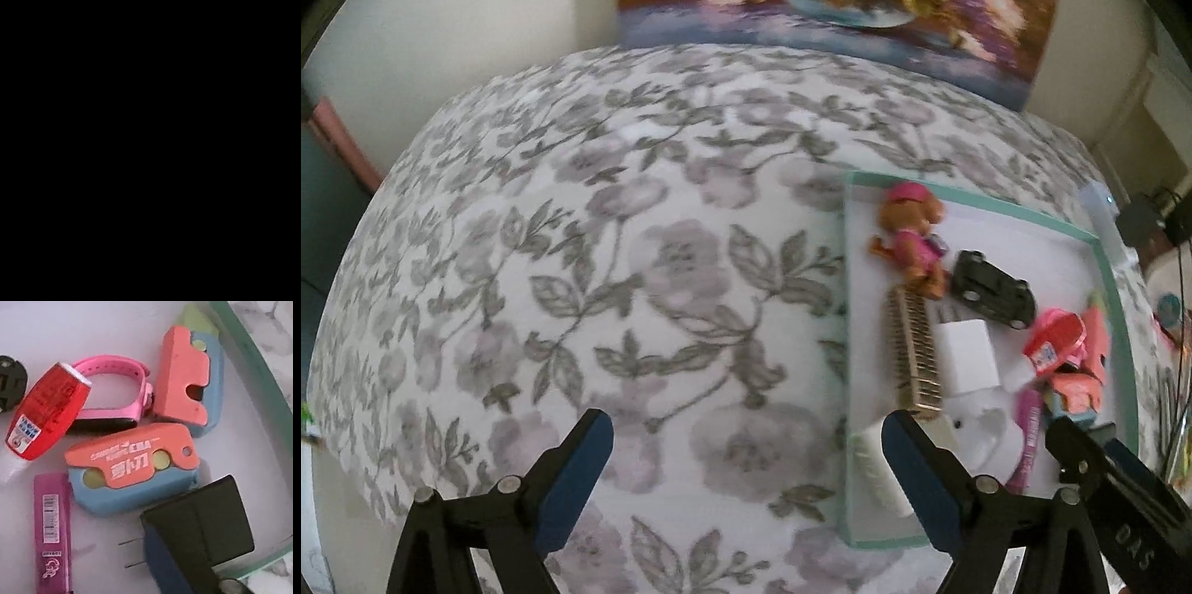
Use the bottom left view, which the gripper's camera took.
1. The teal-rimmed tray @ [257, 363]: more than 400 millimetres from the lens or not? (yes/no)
No
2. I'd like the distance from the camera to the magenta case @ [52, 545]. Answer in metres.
About 0.154 metres.
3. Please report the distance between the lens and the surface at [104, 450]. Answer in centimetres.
16.3 centimetres.
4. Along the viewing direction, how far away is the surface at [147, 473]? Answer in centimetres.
The surface at [147, 473] sits about 16.4 centimetres away.
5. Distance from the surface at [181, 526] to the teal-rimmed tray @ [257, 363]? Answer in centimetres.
~11.7 centimetres
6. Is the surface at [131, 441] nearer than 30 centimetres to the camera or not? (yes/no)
Yes
